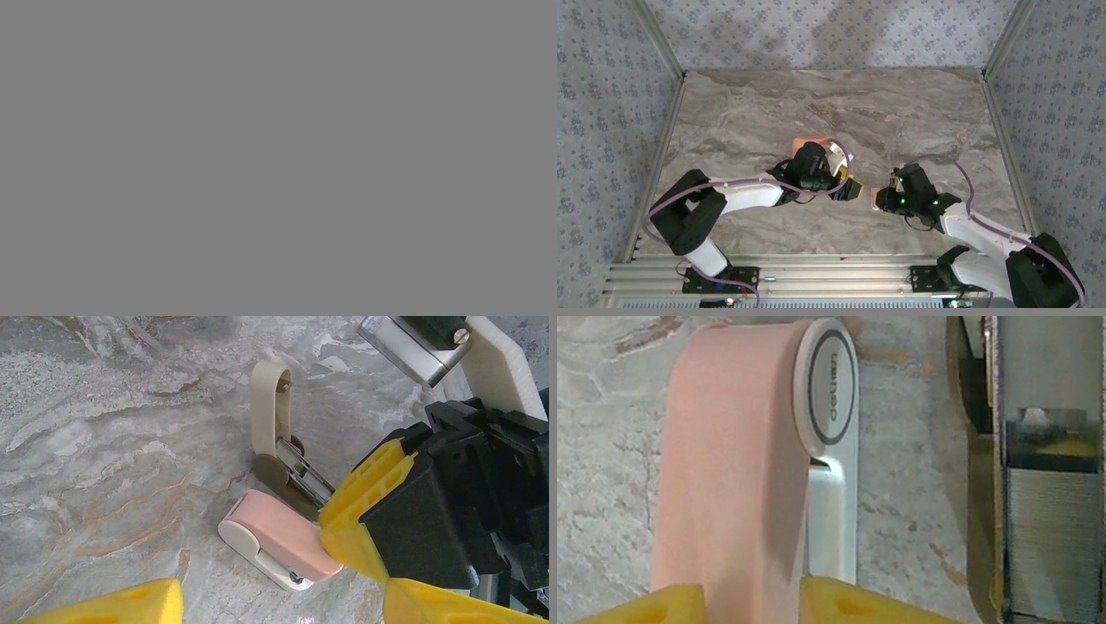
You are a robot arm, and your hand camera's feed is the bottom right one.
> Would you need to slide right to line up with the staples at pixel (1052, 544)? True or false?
true
